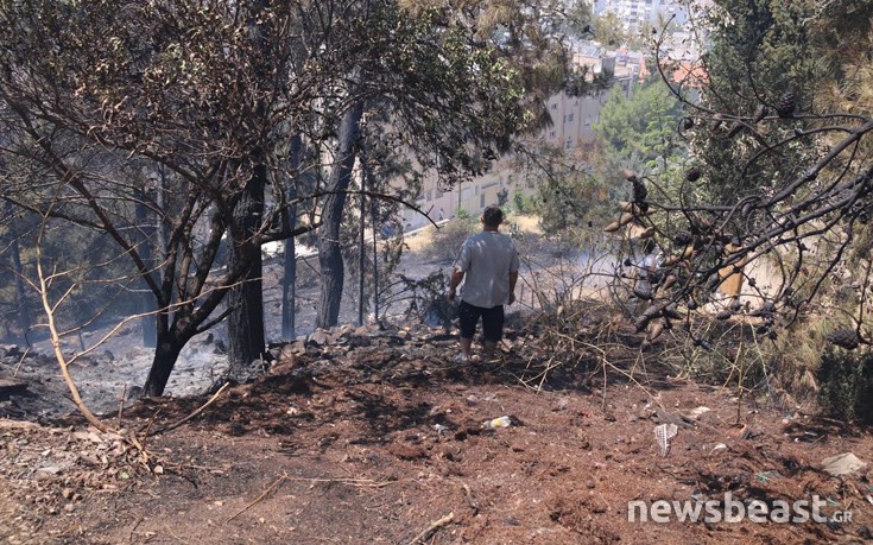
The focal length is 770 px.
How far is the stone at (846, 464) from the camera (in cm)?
510.2
